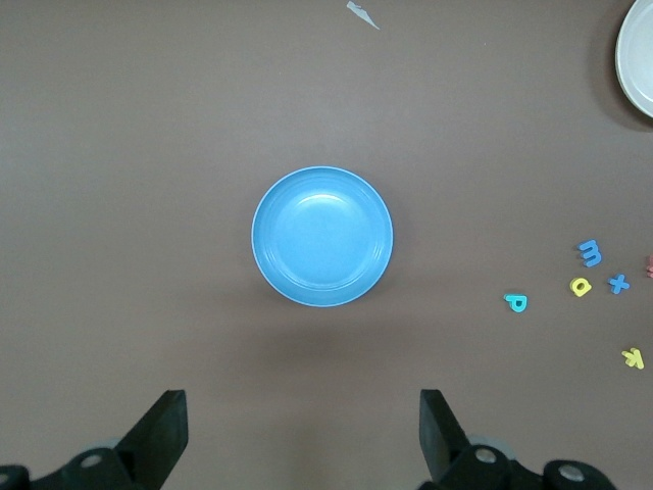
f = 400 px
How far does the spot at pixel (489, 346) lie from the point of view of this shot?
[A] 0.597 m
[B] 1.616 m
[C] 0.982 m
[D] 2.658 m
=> A
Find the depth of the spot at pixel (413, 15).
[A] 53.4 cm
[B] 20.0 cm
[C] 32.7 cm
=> A
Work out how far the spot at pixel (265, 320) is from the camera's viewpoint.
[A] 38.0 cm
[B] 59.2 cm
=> B
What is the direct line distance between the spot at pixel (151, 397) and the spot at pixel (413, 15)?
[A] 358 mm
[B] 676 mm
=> B
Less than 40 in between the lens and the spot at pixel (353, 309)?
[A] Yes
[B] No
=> A
